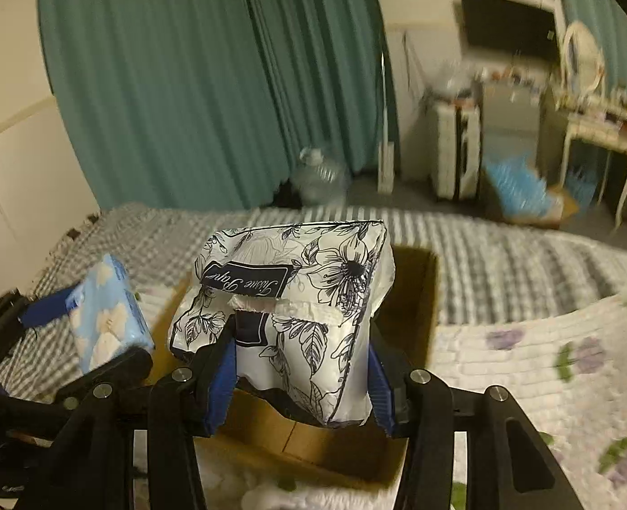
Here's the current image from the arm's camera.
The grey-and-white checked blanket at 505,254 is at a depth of 12.7 inches.
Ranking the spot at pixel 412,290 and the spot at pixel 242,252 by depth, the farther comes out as the spot at pixel 412,290.
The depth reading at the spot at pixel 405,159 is 73.8 inches.
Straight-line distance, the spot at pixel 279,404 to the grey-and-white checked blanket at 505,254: 14.3 inches.
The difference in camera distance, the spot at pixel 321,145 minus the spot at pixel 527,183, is 39.3 inches.
